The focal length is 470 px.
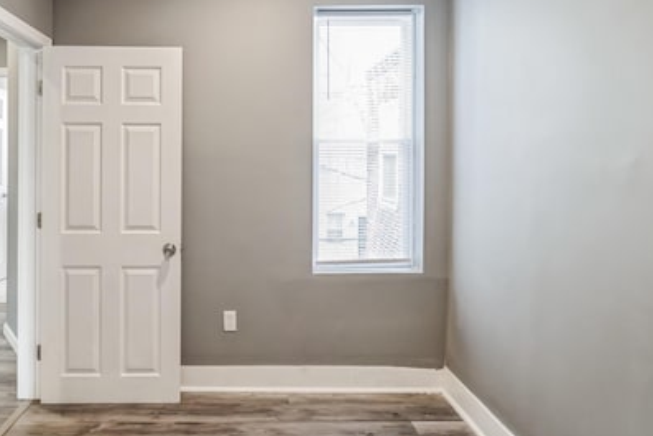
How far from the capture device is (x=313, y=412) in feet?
9.17

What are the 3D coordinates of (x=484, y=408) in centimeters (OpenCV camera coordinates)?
(77, 96, 268)

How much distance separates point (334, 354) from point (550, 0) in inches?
86.7

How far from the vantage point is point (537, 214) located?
7.15 feet

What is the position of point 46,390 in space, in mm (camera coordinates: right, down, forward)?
(-1622, 996, 2611)

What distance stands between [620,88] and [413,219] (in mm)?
1554

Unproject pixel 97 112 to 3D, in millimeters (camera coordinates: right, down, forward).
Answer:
(-1322, -605, 2490)

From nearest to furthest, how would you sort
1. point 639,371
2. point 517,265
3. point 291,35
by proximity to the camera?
point 639,371, point 517,265, point 291,35

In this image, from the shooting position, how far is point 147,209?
8.59 feet

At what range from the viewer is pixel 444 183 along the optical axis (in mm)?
3054

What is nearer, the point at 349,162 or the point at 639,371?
the point at 639,371

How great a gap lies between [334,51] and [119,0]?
137 cm

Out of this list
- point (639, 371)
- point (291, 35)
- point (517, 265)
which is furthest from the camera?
point (291, 35)

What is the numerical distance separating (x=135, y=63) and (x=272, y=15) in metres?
0.88

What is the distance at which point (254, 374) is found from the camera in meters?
2.97

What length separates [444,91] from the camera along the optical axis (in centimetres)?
298

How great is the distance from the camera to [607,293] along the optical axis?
182 cm

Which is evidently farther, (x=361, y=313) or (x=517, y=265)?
(x=361, y=313)

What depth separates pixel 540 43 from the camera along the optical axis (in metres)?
2.08

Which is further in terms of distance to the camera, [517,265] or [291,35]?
[291,35]

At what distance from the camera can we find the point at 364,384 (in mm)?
3094

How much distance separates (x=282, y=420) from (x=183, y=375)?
678mm

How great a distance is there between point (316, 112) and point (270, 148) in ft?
1.22
